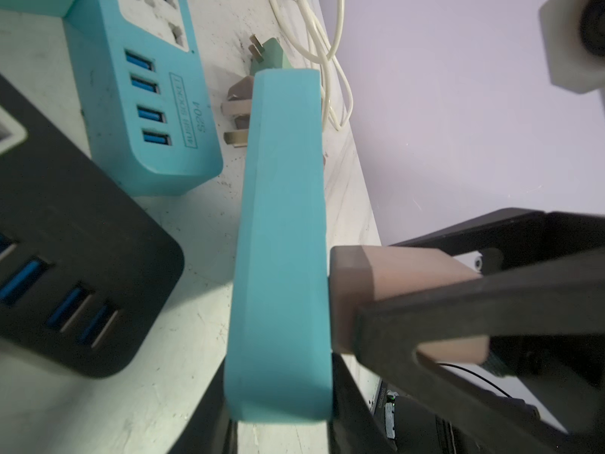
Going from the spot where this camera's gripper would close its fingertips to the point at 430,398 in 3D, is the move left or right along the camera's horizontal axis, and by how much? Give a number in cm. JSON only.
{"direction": "right", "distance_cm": 4.1}

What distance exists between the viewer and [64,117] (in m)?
0.10

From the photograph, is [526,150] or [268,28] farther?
[526,150]

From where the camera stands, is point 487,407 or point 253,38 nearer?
point 487,407

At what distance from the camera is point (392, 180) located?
58.1 centimetres

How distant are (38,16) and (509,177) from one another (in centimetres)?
64.7

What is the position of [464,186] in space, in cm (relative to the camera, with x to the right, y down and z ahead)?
(32.5, -7.6, 54.0)

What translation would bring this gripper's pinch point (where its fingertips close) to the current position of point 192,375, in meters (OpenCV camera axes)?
(-0.048, 0.021, 0.033)

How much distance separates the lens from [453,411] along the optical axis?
0.07m

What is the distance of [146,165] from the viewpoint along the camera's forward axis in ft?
0.31

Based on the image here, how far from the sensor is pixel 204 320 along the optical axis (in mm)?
139

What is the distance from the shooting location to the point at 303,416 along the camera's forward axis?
0.225 ft

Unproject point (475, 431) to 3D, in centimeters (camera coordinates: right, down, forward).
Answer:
(4.4, 4.9, 6.9)

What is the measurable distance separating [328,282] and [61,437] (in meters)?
0.10

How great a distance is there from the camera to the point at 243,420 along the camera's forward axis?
0.07 metres

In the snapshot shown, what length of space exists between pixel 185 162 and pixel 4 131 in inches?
2.24

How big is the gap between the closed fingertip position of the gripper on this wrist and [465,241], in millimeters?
91

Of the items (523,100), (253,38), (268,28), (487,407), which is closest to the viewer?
(487,407)

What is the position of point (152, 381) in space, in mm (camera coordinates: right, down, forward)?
(-67, 65, 110)

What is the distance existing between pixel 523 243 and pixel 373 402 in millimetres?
304

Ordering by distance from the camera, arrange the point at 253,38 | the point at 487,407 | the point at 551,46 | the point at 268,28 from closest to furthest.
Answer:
1. the point at 487,407
2. the point at 551,46
3. the point at 253,38
4. the point at 268,28

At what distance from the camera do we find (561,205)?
494 mm

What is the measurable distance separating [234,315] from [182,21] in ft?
0.47

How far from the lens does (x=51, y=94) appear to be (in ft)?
0.32

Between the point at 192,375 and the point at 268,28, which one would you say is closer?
the point at 192,375

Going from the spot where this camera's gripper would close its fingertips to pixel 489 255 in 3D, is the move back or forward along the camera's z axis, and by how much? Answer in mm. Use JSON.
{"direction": "forward", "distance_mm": 21}
